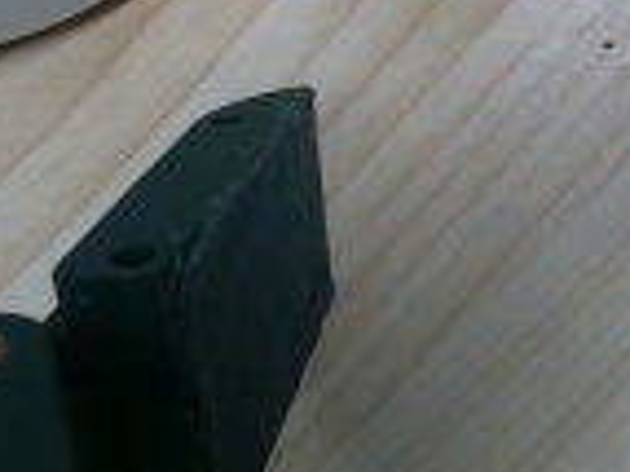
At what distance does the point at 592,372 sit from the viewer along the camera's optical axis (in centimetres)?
9.9

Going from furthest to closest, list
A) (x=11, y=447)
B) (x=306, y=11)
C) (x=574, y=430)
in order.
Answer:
(x=306, y=11) > (x=574, y=430) > (x=11, y=447)

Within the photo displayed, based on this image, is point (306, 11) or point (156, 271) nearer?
point (156, 271)

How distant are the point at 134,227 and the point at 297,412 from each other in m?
0.04

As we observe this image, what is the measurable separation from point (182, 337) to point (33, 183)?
0.06 m

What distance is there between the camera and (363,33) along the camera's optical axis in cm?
12.2

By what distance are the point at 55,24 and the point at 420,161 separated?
0.05 metres

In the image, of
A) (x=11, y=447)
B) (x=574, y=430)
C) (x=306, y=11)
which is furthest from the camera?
(x=306, y=11)

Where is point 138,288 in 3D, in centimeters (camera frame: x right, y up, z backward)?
(-1.1, -0.4, -7.1)

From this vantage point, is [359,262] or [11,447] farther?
[359,262]

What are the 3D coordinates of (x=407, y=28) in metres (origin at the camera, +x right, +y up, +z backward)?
(0.012, 0.026, -0.121)

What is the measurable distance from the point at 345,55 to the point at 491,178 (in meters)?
0.03

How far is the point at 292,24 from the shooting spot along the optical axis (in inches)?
4.90

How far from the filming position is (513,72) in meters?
0.12

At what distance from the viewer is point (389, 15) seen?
4.80 inches

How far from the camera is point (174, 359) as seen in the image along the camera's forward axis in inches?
2.85

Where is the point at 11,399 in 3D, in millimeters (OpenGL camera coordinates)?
(-19, -10, -69)

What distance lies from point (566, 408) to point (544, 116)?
35 mm

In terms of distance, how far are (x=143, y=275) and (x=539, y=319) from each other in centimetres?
4.8

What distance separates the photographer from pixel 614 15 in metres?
0.12

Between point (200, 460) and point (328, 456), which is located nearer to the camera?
point (200, 460)

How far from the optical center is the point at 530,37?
4.59 inches

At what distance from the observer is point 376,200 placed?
112mm
